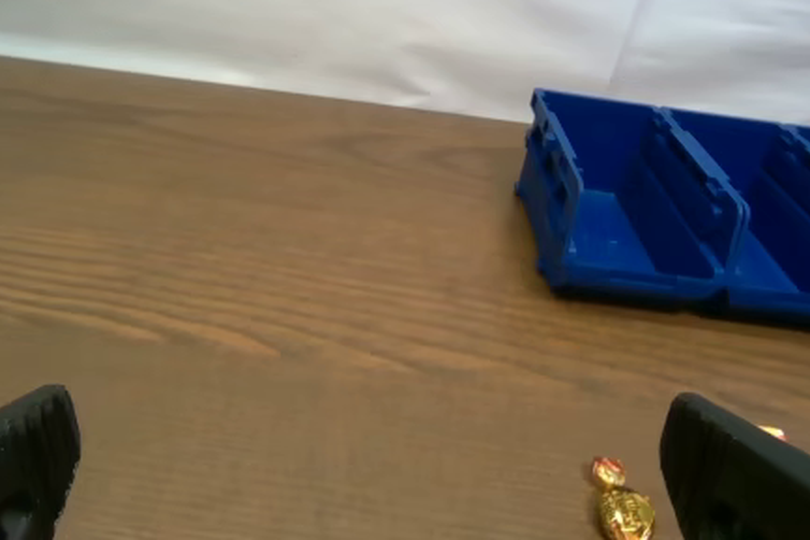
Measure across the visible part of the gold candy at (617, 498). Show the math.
True size ≈ 2.1 cm
Edge pixels: (598, 502), (644, 495)
Apparent size = sqrt((644 - 598)^2 + (502 - 495)^2) = 47 px
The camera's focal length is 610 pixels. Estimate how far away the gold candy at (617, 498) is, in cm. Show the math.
Depth = focal length * true size / apparent size = 610 * 2.1 / 47 = 27.3 cm
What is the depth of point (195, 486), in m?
0.257
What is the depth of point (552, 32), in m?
0.558
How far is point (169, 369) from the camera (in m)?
0.309
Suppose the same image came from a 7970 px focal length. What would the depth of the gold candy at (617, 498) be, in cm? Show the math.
Depth = focal length * true size / apparent size = 7970 * 2.1 / 47 = 356.1 cm
